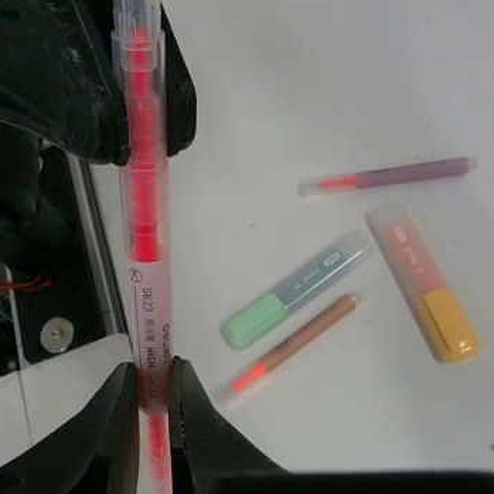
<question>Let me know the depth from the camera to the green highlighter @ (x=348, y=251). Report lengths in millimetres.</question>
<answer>393 mm, roughly.</answer>
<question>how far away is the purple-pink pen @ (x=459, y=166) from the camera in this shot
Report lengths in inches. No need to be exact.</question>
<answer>15 in from the camera.</answer>
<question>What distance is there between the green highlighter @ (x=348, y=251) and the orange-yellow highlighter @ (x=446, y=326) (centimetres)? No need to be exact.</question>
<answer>It comes to 8 cm.</answer>
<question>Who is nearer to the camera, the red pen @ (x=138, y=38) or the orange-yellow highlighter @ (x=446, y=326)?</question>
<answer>The nearer one is the red pen.</answer>
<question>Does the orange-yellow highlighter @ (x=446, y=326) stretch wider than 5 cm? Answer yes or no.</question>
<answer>No.</answer>
